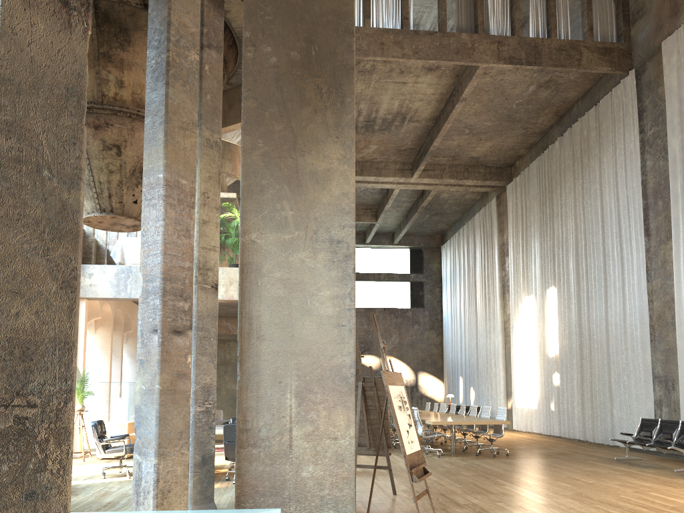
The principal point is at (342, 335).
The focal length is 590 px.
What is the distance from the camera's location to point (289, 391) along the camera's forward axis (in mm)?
5403

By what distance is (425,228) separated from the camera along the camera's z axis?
94.7ft

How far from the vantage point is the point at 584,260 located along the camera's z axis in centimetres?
1544

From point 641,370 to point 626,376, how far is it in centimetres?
56

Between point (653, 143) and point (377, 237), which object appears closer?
point (653, 143)

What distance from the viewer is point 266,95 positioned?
5.65m

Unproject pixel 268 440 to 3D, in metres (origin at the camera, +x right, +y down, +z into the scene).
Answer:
(-0.67, 0.95, 5.34)

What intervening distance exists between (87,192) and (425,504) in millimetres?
5898

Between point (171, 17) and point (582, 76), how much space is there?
1322 cm

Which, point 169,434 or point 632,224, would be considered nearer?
point 169,434

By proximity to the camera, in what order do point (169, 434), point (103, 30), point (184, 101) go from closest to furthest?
point (169, 434)
point (184, 101)
point (103, 30)

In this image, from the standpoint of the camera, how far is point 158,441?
14.8 feet

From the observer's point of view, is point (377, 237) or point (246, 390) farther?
point (377, 237)

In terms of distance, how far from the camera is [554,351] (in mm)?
17035

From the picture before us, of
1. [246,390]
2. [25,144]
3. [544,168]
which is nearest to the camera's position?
[25,144]

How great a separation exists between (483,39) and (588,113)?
3.88m

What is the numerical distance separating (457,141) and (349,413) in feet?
51.0

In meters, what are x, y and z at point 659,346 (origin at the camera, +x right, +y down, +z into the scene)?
(6.83, 0.23, 12.63)

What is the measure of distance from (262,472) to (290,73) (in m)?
3.82

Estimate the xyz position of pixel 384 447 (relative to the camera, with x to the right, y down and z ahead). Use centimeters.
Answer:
(55, 144, 760)

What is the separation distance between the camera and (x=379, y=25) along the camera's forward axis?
1353 cm

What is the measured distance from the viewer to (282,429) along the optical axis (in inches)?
211

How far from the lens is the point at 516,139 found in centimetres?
1868
